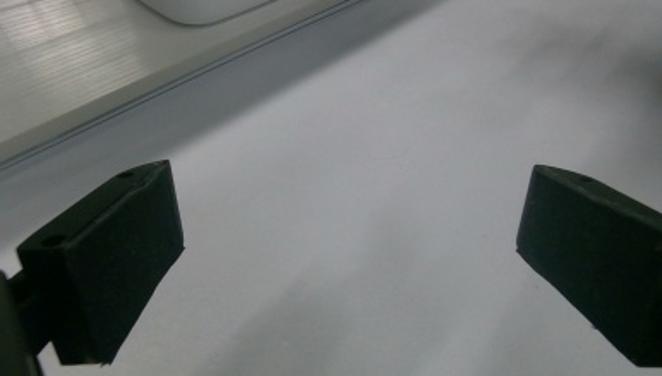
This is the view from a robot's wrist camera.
The depth of the point at <54, 78> is 192 mm.
From the camera's viewpoint, the closer of the point at <120, 23> and the point at <613, 36> is the point at <120, 23>.
The estimated depth of the point at <582, 369> from the camera is 136 mm.
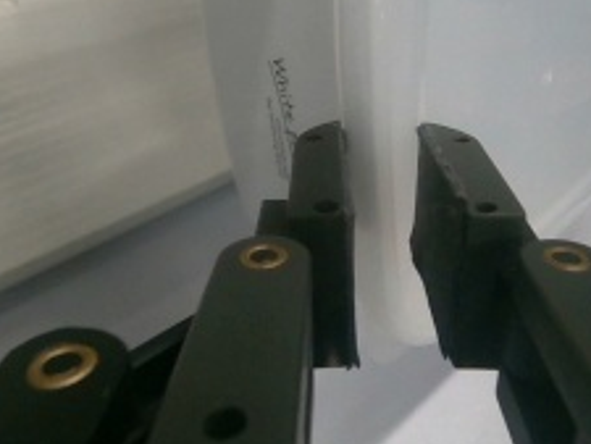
The depth of the point at <537, 429> is 72 mm.
From the camera's viewpoint, the closer of the point at <274, 327> and the point at <395, 148> is the point at <274, 327>.
The estimated depth of the point at <379, 290> from the camera is 124 mm.
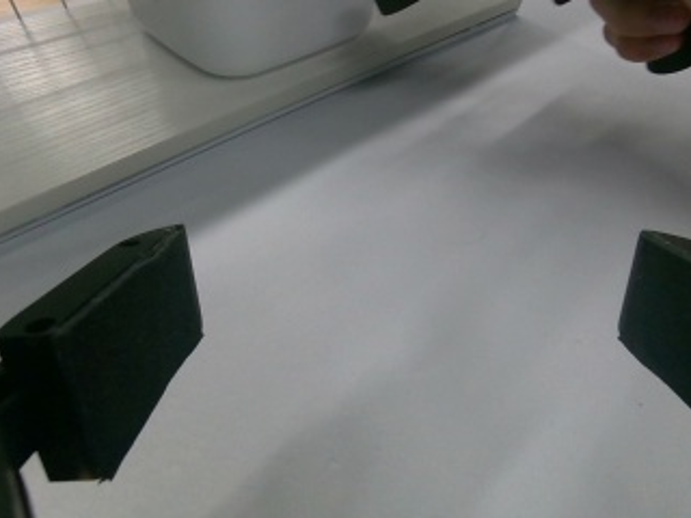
The depth of the point at <586, 26> is 345 mm.
From the camera's viewpoint, the closer of the point at <255, 249> and the point at <679, 406> is the point at <679, 406>.
The estimated depth of the point at <605, 441> from the camera is 144 mm.
